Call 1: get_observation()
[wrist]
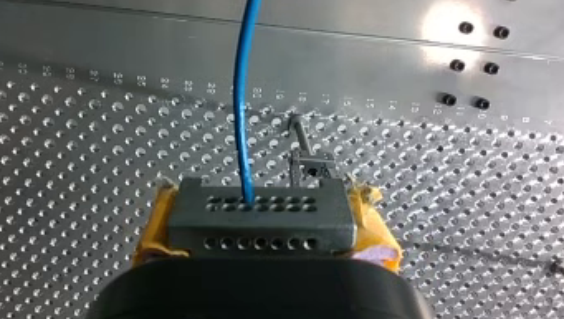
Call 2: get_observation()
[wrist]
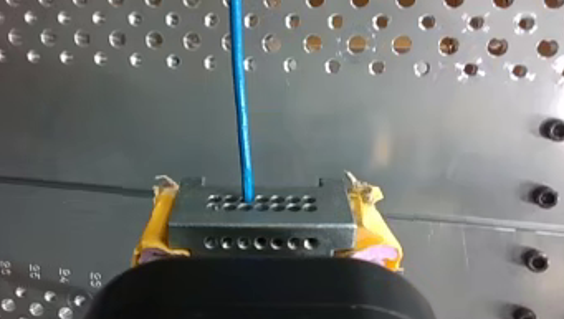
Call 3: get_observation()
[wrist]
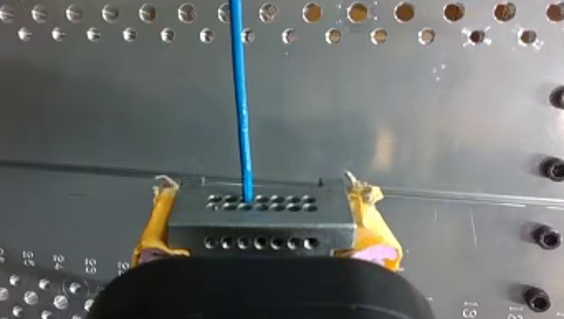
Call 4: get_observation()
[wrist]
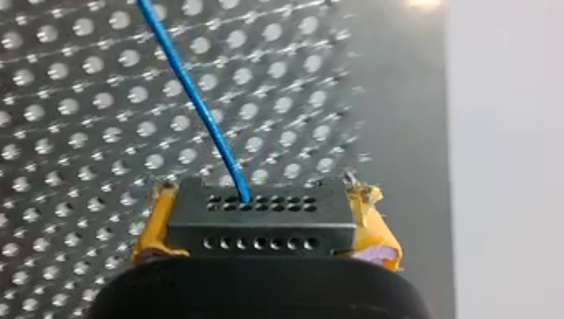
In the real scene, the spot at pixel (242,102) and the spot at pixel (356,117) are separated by 2.8 inches, point to point.
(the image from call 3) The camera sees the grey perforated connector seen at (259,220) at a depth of 4.4 inches.
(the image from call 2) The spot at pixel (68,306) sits 11.4 inches from the camera.
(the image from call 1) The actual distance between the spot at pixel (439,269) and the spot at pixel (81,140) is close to 15.0 inches.
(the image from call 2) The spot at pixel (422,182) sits 9.3 inches from the camera.
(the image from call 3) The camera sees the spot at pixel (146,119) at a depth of 10.1 inches.
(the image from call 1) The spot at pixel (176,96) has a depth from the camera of 17.9 inches.
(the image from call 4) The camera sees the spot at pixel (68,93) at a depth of 11.1 inches.
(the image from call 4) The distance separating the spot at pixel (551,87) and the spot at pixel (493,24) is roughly 2.2 inches.
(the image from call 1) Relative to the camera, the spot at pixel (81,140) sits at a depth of 18.3 inches.
